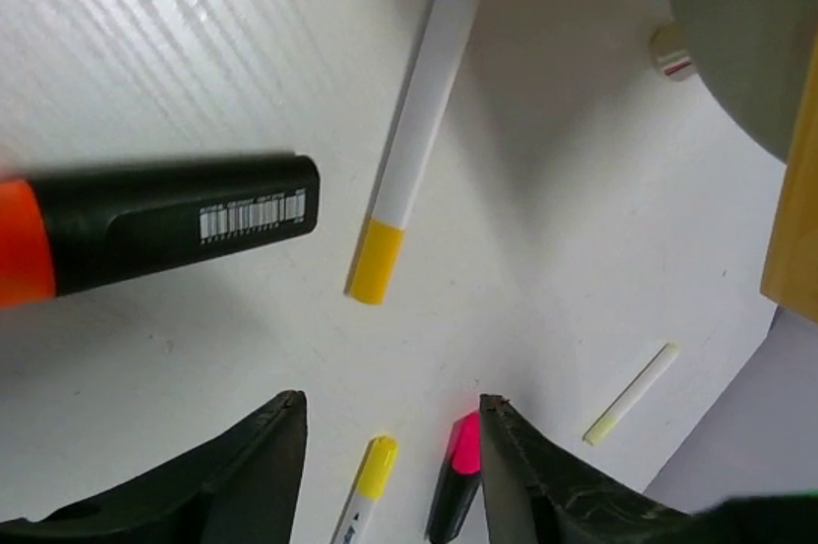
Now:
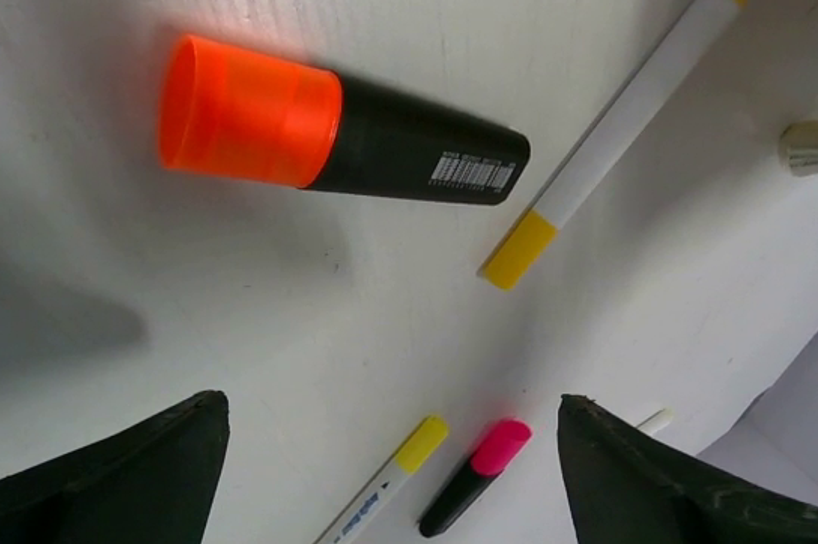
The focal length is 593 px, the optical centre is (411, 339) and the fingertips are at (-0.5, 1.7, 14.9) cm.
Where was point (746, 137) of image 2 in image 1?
[610, 56]
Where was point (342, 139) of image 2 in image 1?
[59, 239]
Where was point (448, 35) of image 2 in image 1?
[160, 94]
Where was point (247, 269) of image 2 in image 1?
[65, 380]
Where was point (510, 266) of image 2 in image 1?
[371, 280]
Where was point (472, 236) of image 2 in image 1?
[314, 265]
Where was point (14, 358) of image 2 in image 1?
out of view
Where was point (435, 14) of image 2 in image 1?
[130, 82]
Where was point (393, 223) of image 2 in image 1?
[211, 285]
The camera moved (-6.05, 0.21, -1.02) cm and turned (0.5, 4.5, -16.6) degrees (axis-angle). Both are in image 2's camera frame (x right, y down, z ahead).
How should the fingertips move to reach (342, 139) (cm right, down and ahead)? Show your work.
In image 1: (59, 239)
Lens distortion: small
With the camera's turn undone = (59, 239) rotated by (-0.5, -4.5, 16.6) degrees = (40, 132)
Parallax in x = 40 - 342 = -302 px
Pixels from centre = 40 - 411 = -371 px
Depth = (focal length * move right - pixels from centre * move ahead) / parallax = (593 * (-6.05) - (-371) * (-1.02)) / (-302) = (-3587.65 - 378.42) / (-302) = -3966.07 / (-302) = 13.1 cm
Right of the camera = (x - centre x) * depth / focal length = (342 - 411) * 13.1 / 593 = -1.5 cm
Down from the camera = (y - centre y) * depth / focal length = (139 - 339) * 13.1 / 593 = -4.4 cm
From the fingertips = (right, down, depth) - fingertips = (-1.5, -4.4, 13.1) - (-0.5, 1.7, 14.9) = (-1.0, -6.1, -1.8) cm
Between the fingers? no
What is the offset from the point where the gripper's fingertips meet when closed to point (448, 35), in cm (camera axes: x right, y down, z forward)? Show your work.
In image 1: (160, 94)
Lens distortion: small
With the camera's turn undone = (160, 94) rotated by (-0.5, -4.5, 16.6) degrees = (188, 22)
Parallax in x = 188 - 448 = -260 px
Pixels from centre = 188 - 411 = -223 px
Depth = (focal length * move right - pixels from centre * move ahead) / parallax = (593 * (-6.05) - (-223) * (-1.02)) / (-260) = (-3587.65 - 227.46) / (-260) = -3815.11 / (-260) = 14.7 cm
Right of the camera = (x - centre x) * depth / focal length = (448 - 411) * 14.7 / 593 = 0.9 cm
Down from the camera = (y - centre y) * depth / focal length = (35 - 339) * 14.7 / 593 = -7.5 cm
From the fingertips = (right, down, depth) - fingertips = (0.9, -7.5, 14.7) - (-0.5, 1.7, 14.9) = (1.4, -9.2, -0.2) cm
Between the fingers? no
